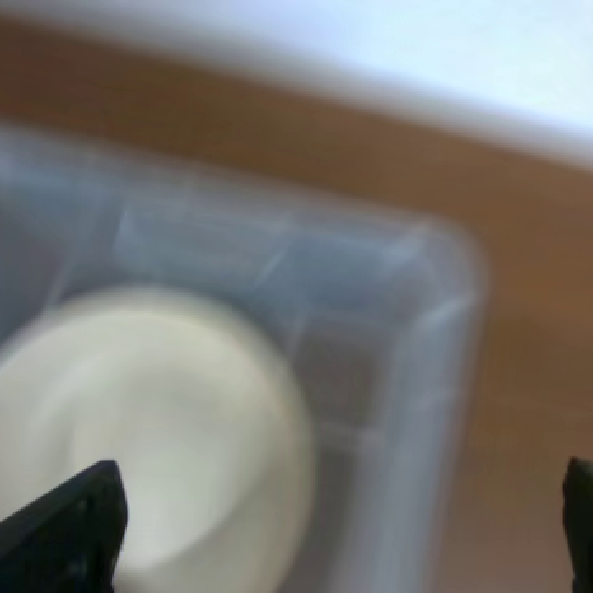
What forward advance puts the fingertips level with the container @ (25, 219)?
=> approximately 23.9 centimeters
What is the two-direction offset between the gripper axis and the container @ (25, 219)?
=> left: 18.8 centimeters / down: 2.1 centimeters
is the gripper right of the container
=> yes
